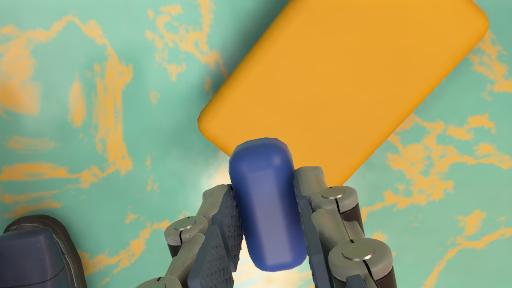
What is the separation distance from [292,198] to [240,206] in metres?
0.022

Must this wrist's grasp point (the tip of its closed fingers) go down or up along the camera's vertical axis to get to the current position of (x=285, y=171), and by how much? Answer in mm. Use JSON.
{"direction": "up", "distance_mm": 20}

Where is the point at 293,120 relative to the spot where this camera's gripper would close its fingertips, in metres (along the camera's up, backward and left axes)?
(0.053, -0.237, -0.032)

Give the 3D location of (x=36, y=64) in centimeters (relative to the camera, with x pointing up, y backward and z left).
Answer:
(9.3, -49.2, 25.6)

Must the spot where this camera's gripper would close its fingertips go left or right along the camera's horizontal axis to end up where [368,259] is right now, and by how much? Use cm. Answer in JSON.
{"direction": "right", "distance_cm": 2.3}

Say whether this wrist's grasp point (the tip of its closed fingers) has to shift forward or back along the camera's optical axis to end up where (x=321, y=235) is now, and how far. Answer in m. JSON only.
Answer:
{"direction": "back", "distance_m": 0.044}

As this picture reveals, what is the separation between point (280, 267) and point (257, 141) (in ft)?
0.183

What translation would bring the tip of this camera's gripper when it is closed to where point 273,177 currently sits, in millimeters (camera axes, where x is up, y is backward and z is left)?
(17, -5, -3)

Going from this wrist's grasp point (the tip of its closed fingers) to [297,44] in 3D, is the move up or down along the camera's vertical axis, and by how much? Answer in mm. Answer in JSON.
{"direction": "up", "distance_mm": 122}

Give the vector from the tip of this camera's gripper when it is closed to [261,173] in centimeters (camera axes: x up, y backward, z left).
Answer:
(1.9, -0.5, 0.2)

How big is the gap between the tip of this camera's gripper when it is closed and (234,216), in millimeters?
15

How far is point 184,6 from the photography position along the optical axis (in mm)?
468

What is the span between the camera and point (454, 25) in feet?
1.232

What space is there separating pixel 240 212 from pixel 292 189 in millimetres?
25

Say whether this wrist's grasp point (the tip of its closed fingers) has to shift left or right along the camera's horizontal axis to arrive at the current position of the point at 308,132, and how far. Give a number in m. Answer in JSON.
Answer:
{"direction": "right", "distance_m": 0.046}

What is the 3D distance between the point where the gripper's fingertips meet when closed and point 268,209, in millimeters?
9

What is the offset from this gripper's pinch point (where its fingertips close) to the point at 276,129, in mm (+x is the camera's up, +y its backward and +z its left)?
(45, -240, -15)

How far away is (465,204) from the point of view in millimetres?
514

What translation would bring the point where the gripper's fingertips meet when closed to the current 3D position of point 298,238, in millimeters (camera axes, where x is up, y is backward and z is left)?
(-10, -14, -14)

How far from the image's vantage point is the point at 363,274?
10.0 centimetres
